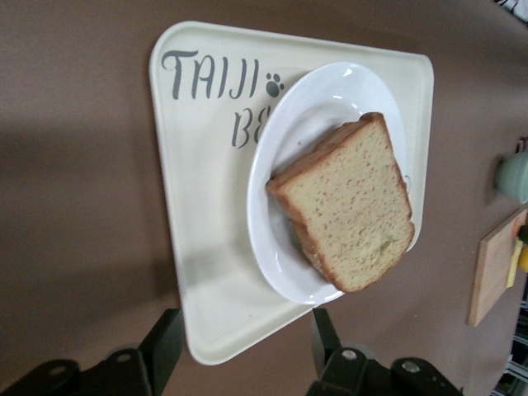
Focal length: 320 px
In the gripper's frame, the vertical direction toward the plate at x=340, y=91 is up.
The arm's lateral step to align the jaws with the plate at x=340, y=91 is 3.0 inches to the right.
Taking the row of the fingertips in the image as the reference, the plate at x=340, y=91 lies above it.
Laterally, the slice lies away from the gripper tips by 2.9 inches to the right.
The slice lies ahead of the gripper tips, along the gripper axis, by 4.3 inches.
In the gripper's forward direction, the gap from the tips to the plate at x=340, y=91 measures 5.5 inches.
